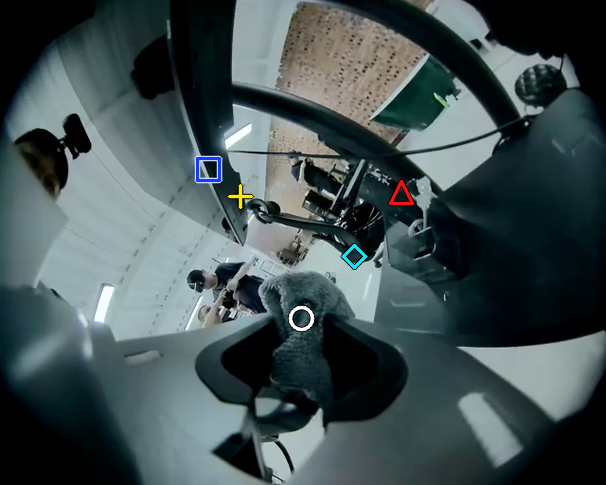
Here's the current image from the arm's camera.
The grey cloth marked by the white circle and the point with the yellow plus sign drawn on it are 0.372 metres apart.
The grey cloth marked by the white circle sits 0.070 metres from the camera.
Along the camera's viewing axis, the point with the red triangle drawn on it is 0.166 metres out.
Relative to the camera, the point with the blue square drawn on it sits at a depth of 0.200 metres.
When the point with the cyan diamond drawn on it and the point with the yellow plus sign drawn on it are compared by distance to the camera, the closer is the point with the yellow plus sign drawn on it.
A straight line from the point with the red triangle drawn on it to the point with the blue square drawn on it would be 0.300 metres long.
